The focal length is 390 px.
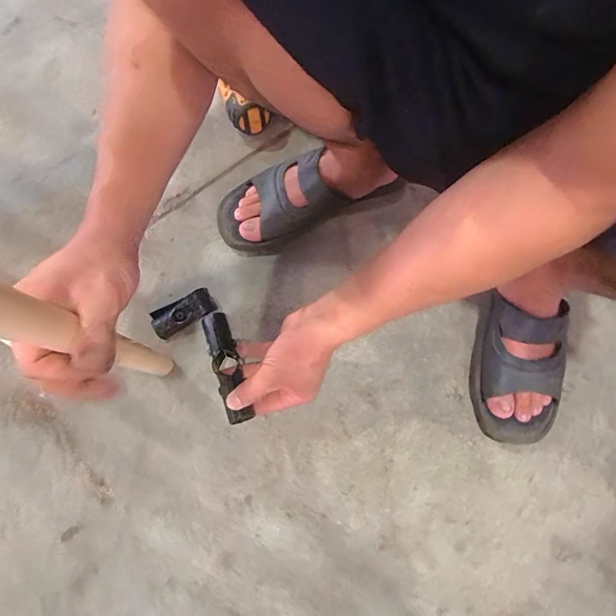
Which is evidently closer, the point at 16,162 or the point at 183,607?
the point at 183,607

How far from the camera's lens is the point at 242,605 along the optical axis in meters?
0.442

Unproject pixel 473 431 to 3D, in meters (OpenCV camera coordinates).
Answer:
(0.214, 0.160, 0.507)

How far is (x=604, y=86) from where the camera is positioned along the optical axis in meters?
0.219

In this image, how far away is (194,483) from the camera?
472 mm

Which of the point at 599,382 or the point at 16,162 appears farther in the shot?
the point at 16,162

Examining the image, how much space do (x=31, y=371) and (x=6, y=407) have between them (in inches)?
11.95

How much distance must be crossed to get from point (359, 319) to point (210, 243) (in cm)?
29.9

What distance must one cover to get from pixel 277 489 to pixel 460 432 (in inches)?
9.57

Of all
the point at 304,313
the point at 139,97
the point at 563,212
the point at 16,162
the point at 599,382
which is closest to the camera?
the point at 563,212

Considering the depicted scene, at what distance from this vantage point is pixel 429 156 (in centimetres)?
37.7

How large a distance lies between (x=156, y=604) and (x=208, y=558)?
7.2cm

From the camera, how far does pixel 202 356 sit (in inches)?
20.57

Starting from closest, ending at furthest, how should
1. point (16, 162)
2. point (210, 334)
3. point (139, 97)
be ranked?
point (139, 97)
point (210, 334)
point (16, 162)

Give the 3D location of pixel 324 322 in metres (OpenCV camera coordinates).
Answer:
(0.016, 0.014, 0.395)

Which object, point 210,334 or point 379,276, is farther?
point 210,334

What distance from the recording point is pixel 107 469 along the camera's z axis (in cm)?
47.5

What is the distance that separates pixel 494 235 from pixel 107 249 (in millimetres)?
288

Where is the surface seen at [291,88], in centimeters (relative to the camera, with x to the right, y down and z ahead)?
(-1.2, -15.9, 28.5)

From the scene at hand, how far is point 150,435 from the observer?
486mm

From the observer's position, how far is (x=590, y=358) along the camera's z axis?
1.829 ft

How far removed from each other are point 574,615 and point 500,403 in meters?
0.250

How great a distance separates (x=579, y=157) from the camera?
0.243 meters
